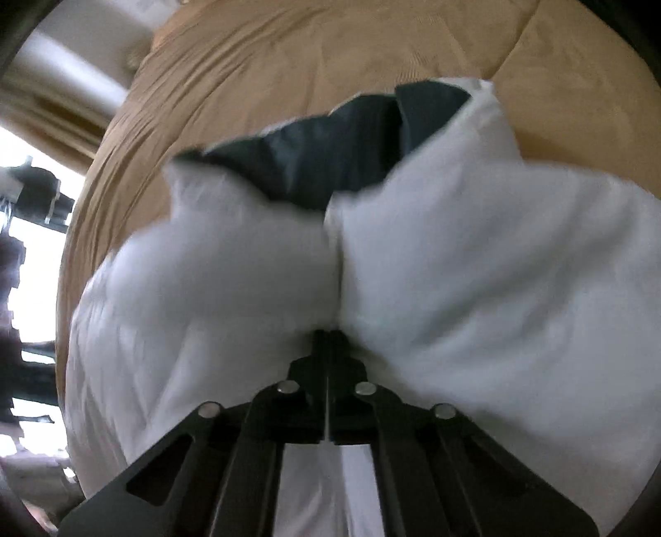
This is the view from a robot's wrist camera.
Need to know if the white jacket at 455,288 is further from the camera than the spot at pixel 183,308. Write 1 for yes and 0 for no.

0

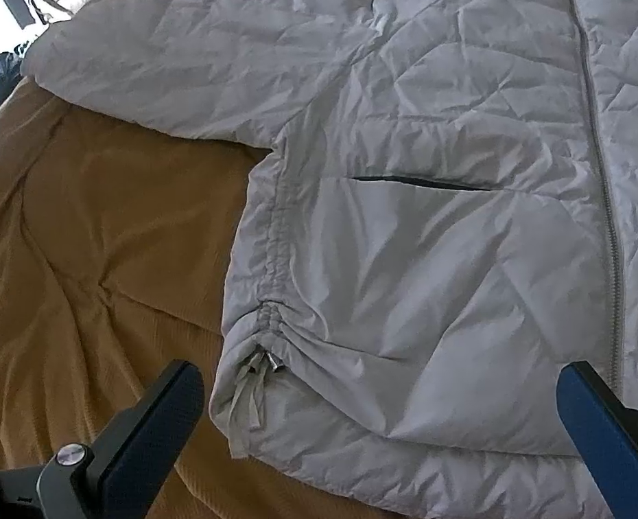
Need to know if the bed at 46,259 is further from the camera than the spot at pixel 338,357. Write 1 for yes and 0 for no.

1

